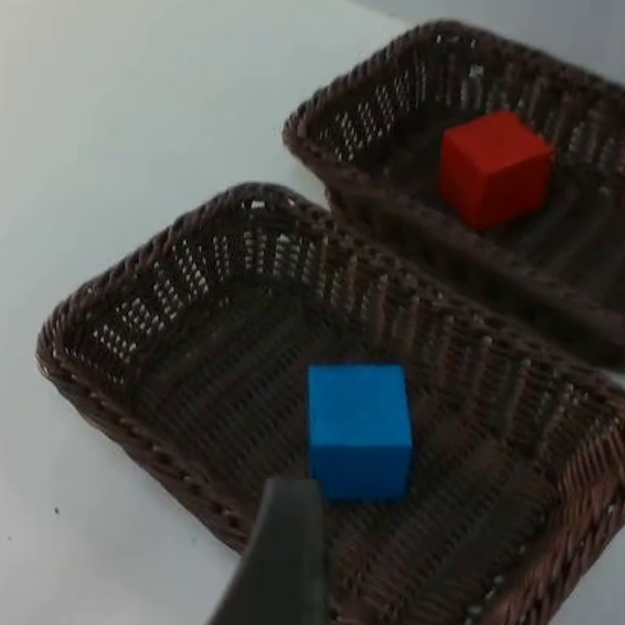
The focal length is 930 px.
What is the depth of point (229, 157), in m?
0.704
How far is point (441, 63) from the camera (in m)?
0.684
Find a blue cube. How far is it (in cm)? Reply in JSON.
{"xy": [358, 403], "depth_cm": 46.4}
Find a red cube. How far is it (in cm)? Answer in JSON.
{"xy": [497, 163], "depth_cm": 57.6}
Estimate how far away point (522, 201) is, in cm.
60.3
